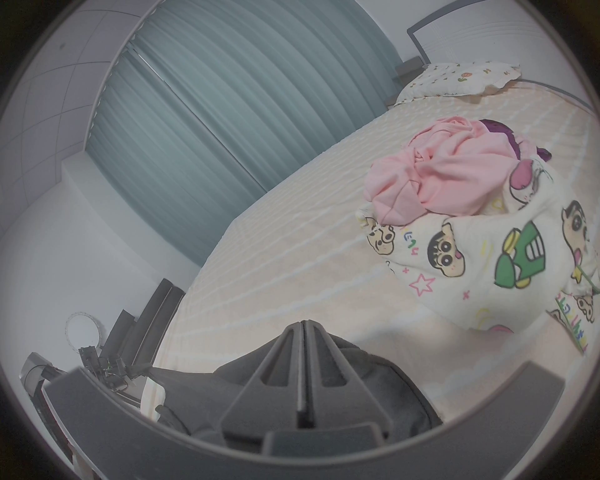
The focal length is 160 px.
**Question:** which of the spot at pixel (212, 318) and the spot at pixel (255, 197) does the camera see from farther away
**Answer:** The spot at pixel (255, 197)

**Question:** Could you check which is nearer to the camera, the spot at pixel (296, 134) or the spot at pixel (262, 276)?
**Answer:** The spot at pixel (262, 276)

**Question:** what depth is the spot at pixel (334, 295) at
Round it. Write numbers in words.
**Answer:** Nine inches

**Question:** Would you say the spot at pixel (168, 255) is behind the spot at pixel (398, 192), depth-wise, from the camera's view? Write 1 for yes and 0 for no.
**Answer:** 1

**Question:** Q: distance between the spot at pixel (398, 192) and the spot at pixel (255, 197)? Round it. Write numbers in words.
**Answer:** Sixty-one inches

